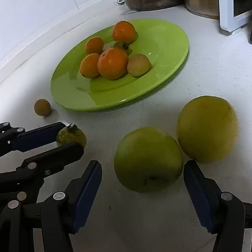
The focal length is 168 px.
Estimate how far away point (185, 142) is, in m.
0.112
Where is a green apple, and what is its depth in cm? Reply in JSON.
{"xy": [148, 159], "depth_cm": 10.0}
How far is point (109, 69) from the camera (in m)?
0.194
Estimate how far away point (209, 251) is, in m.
0.088
